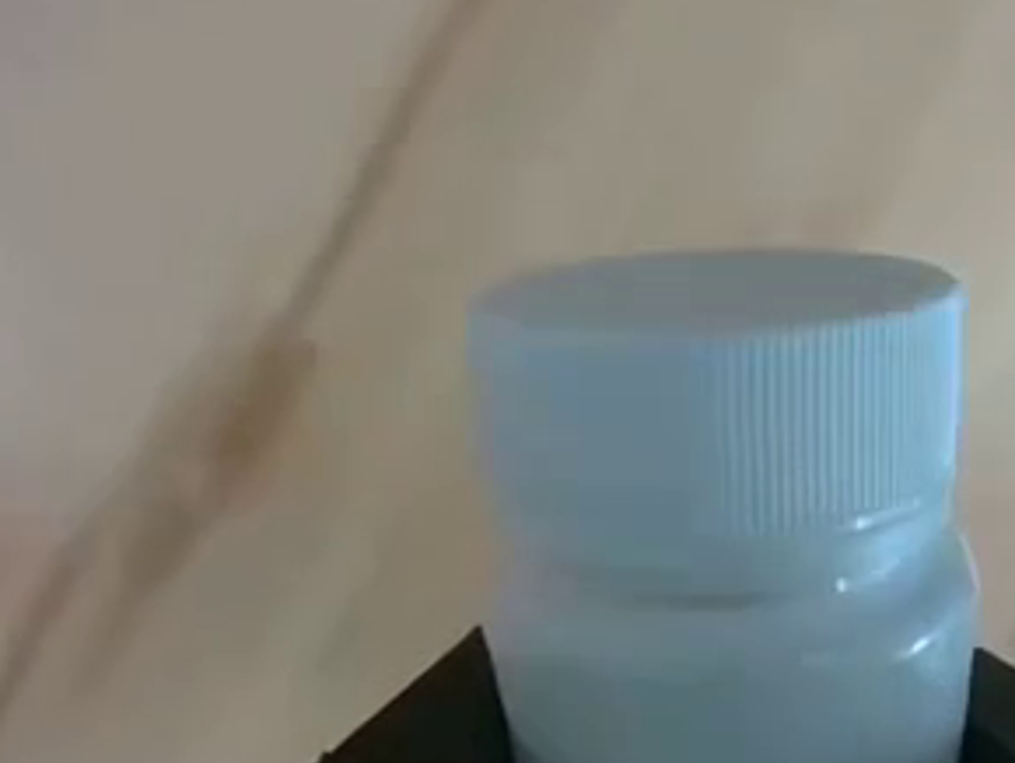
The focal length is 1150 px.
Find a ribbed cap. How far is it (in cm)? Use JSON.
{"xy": [715, 386], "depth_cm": 6.9}
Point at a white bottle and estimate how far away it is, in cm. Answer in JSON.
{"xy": [729, 631], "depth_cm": 7.4}
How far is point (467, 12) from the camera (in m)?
0.243
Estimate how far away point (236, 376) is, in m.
0.230
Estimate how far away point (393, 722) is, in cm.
8.1
